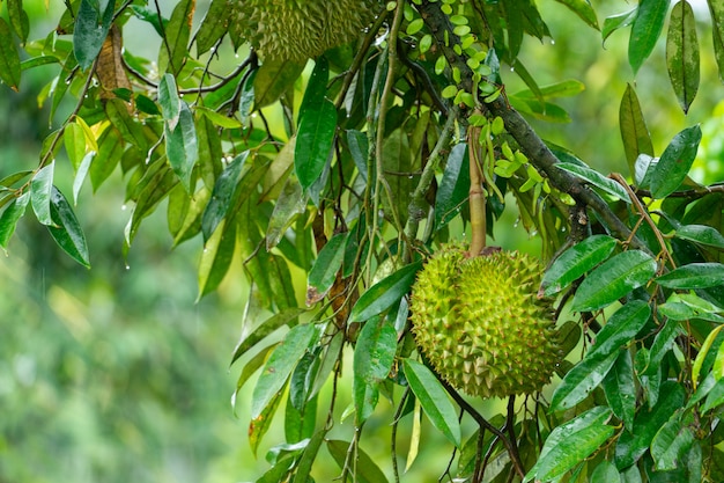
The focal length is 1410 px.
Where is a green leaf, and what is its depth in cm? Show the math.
Location: (371, 364)
Edges: (359, 424), (382, 317)
Size in the image = √((382 − 359)² + (424 − 317)²) = 109 px
Real size ≈ 11.9 cm
Depth = focal length × real size ÷ size in the image = 1410 × 11.9 ÷ 109 = 153.9 cm
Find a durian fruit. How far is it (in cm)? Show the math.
Location: (485, 322)
Edges: (430, 258), (540, 388)
Size in the image = √((540 − 430)² + (388 − 258)²) = 170 px
Real size ≈ 19.6 cm
Depth = focal length × real size ÷ size in the image = 1410 × 19.6 ÷ 170 = 162.6 cm
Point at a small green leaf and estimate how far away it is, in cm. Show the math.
Location: (280, 366)
Edges: (251, 418), (309, 323)
Size in the image = √((309 − 251)² + (418 − 323)²) = 111 px
Real size ≈ 12.7 cm
Depth = focal length × real size ÷ size in the image = 1410 × 12.7 ÷ 111 = 161.3 cm
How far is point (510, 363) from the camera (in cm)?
161.2
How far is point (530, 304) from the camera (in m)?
1.637
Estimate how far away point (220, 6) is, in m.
1.948
